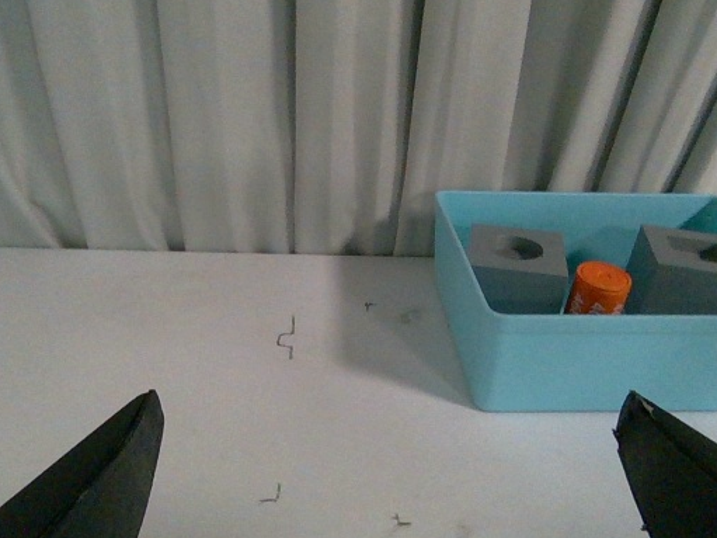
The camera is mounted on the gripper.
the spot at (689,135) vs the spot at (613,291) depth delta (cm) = 12.4
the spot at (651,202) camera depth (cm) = 62.7
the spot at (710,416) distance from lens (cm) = 47.4
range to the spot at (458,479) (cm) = 40.6
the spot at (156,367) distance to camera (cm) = 49.7
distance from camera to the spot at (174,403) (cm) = 45.8
